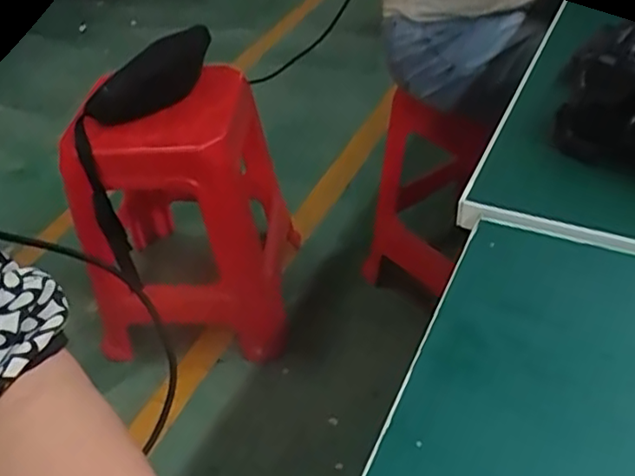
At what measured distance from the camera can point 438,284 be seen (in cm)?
116.1

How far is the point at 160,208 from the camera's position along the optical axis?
148.0 centimetres

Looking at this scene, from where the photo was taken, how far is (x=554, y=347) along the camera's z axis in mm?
290

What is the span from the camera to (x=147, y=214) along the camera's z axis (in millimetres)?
1479

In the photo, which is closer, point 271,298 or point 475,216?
point 475,216

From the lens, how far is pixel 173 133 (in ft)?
3.391

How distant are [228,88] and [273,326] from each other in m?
0.450

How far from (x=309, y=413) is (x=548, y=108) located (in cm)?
82.3

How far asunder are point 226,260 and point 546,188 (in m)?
0.685

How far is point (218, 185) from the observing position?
104.4cm

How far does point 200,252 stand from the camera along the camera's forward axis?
147.3cm

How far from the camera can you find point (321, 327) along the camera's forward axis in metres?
1.394

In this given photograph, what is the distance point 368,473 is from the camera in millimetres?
274

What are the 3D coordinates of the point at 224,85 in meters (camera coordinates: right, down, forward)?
(-0.168, -0.274, 1.157)

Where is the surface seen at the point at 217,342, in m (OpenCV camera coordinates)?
(-0.187, 0.195, 1.200)

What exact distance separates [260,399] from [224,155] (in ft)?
1.508

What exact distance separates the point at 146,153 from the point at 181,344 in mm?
381

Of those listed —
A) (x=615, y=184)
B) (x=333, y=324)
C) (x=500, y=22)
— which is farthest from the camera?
(x=333, y=324)

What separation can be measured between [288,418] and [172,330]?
0.908ft

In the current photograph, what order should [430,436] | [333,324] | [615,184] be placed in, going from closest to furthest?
[430,436], [615,184], [333,324]

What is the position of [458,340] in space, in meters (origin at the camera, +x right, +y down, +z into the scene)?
(0.065, 0.047, 0.297)

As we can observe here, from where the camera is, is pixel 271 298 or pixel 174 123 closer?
pixel 174 123
